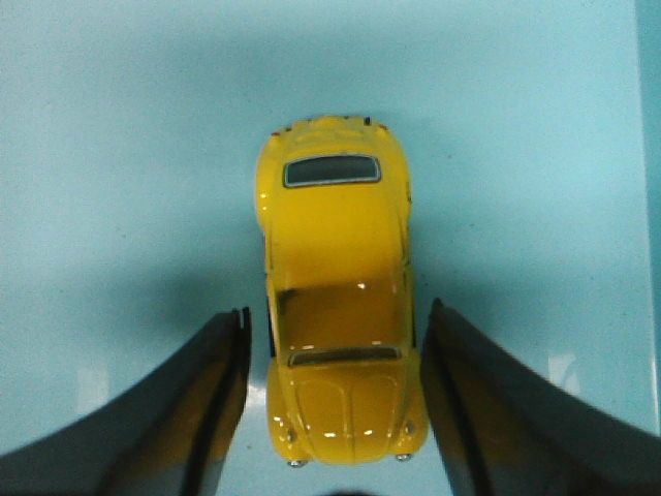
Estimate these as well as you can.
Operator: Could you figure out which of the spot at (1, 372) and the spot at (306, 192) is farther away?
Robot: It would be the spot at (1, 372).
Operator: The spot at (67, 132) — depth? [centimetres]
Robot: 17.0 cm from the camera.
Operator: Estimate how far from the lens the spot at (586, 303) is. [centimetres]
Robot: 16.8 cm.
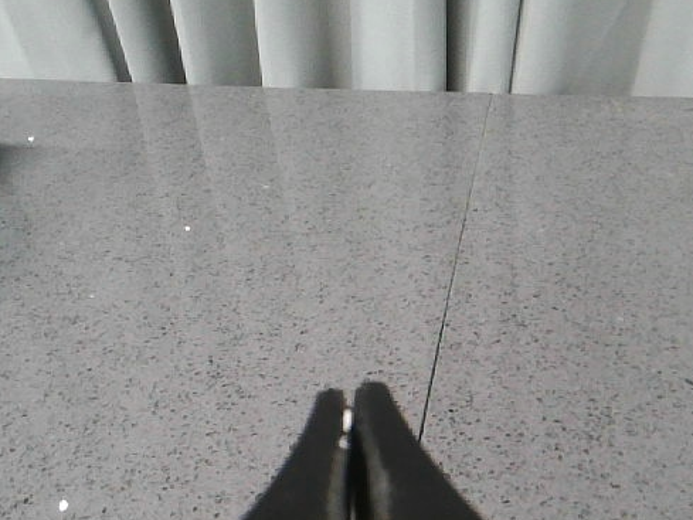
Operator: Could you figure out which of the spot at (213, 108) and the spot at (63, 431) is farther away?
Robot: It would be the spot at (213, 108).
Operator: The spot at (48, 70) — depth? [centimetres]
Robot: 76.1 cm from the camera.
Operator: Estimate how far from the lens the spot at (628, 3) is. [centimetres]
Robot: 60.8 cm.
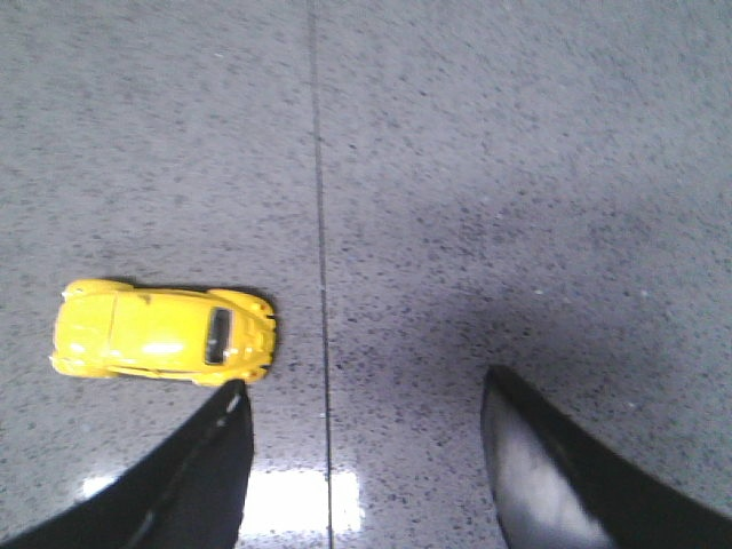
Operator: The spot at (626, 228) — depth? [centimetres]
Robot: 29.8 cm from the camera.
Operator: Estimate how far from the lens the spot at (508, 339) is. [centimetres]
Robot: 28.7 cm.
